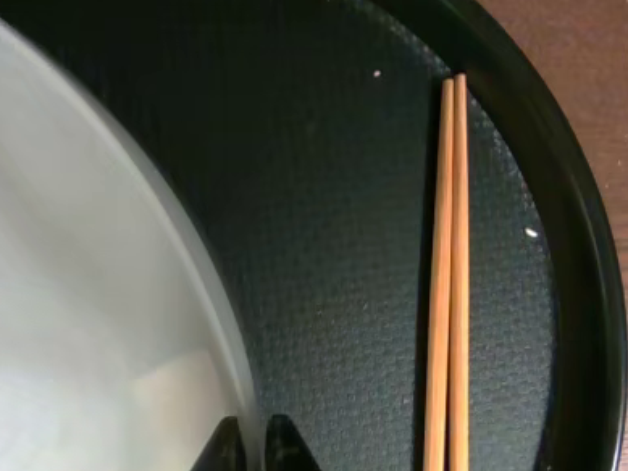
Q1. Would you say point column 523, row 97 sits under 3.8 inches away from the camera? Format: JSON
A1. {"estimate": false}

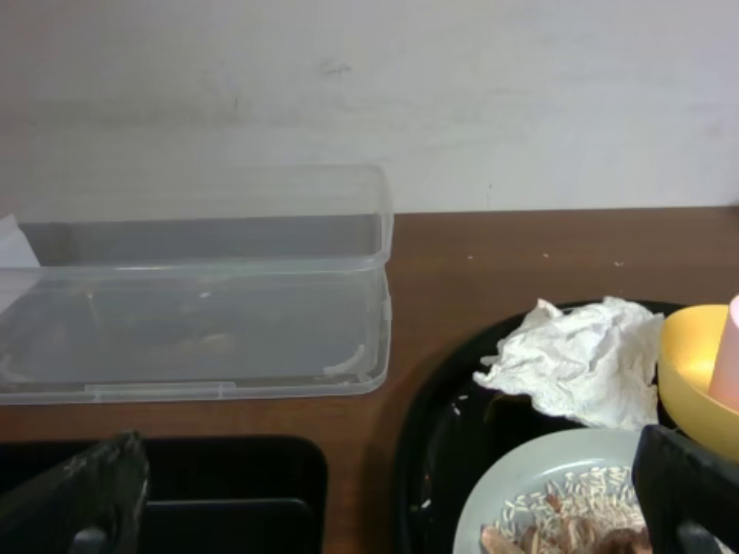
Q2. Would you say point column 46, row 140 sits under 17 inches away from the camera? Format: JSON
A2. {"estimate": false}

